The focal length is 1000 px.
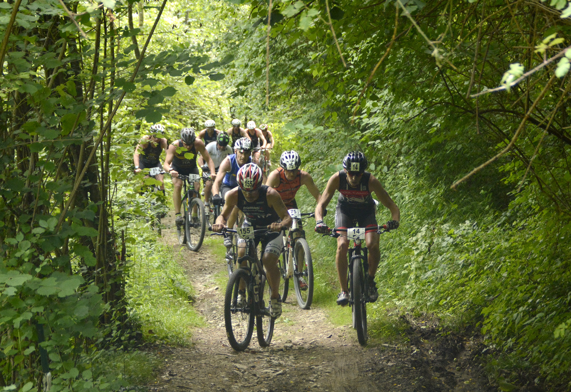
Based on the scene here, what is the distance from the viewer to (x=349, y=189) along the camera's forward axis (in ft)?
43.9

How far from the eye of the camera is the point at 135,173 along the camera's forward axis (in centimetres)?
1162

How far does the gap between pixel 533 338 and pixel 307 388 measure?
9.19 feet

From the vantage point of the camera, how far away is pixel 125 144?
974cm

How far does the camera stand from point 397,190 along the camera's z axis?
18.0 metres

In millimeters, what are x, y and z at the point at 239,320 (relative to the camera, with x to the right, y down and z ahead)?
(-584, 1569, 12539)

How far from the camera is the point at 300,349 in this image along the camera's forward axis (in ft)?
42.4

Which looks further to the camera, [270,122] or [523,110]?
[270,122]

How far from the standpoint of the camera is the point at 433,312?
42.3 ft

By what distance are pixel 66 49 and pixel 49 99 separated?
2184 millimetres

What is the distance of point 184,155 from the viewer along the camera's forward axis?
9.41 metres

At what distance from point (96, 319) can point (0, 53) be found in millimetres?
1969

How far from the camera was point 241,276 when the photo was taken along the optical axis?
39.5 ft

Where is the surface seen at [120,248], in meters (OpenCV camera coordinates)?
(-1.93, 0.61, 11.66)

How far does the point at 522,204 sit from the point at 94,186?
514 centimetres

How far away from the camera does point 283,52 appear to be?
18.6m

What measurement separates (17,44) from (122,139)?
3541 millimetres

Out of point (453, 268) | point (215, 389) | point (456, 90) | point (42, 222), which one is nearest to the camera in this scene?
point (42, 222)

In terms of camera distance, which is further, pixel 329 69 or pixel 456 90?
pixel 329 69

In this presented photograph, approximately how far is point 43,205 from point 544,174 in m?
4.38

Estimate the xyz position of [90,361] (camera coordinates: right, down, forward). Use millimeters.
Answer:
(-1559, 1324, 7969)

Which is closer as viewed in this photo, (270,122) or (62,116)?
(62,116)

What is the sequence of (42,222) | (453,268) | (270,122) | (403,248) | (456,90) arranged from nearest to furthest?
(42,222) → (456,90) → (453,268) → (403,248) → (270,122)
